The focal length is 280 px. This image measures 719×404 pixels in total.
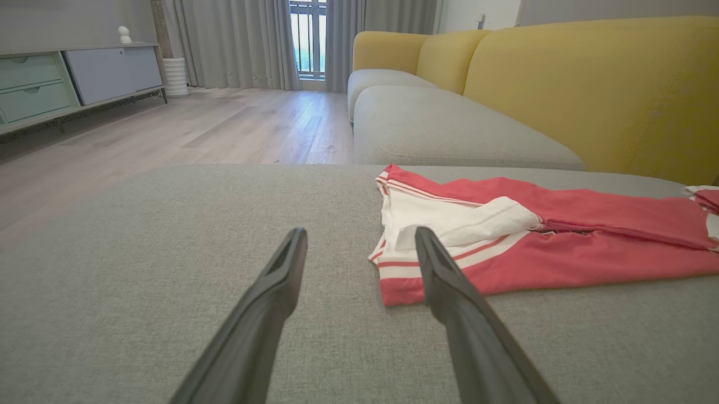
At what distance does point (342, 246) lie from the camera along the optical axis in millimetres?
254

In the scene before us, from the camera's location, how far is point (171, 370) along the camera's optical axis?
0.162 m

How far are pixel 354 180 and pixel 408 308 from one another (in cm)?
21.9

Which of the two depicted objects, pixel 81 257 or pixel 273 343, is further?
pixel 81 257

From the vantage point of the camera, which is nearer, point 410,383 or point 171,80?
point 410,383

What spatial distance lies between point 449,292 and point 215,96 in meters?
3.409

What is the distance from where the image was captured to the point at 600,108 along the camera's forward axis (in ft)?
2.225

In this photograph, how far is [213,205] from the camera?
0.312m

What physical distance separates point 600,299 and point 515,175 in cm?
26.0

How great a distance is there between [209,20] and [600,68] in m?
3.821

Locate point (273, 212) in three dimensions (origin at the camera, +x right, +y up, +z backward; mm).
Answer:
(-94, 2, -301)

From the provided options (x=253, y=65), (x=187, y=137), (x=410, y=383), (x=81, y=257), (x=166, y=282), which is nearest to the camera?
(x=410, y=383)

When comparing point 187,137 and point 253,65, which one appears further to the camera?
point 253,65

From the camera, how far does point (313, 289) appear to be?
0.701 ft

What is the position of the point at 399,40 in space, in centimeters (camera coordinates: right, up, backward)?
(35.6, 155.7, -243.2)

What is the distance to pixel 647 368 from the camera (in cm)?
17.2

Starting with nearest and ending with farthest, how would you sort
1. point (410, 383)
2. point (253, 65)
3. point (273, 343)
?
point (273, 343) → point (410, 383) → point (253, 65)

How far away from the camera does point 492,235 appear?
24.5 centimetres

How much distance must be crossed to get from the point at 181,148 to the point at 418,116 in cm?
136.0

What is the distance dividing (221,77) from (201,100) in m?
0.950

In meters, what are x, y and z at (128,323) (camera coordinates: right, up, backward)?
(-0.161, -0.077, -0.185)

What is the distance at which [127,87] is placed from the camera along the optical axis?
1987 mm

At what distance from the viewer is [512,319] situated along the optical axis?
0.197m
